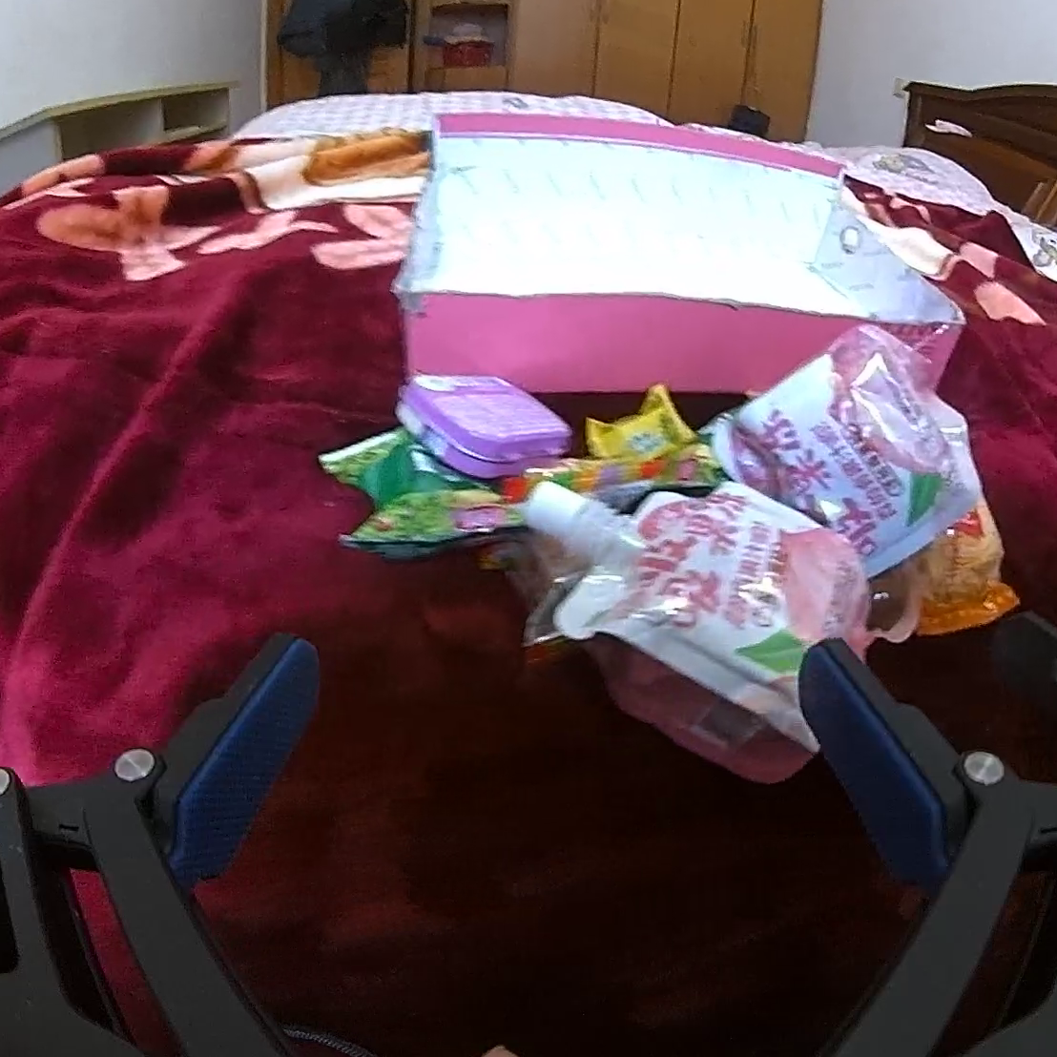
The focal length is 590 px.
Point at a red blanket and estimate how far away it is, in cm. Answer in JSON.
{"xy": [102, 412], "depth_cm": 19.3}
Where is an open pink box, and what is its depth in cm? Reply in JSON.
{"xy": [637, 318], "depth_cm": 22.2}
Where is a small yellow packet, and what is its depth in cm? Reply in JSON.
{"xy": [637, 432], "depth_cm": 22.8}
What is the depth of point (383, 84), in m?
2.68
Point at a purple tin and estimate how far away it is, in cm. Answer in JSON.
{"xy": [486, 425], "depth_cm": 18.6}
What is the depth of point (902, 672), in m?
0.15
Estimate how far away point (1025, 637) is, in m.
0.10
